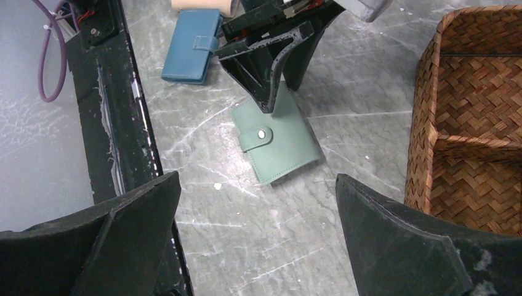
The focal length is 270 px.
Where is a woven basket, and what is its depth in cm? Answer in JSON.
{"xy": [465, 157], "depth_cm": 25.5}
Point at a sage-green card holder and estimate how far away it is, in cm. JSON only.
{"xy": [276, 141], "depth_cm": 30.7}
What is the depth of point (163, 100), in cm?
39.4
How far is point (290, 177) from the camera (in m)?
0.314
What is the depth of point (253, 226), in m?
0.316
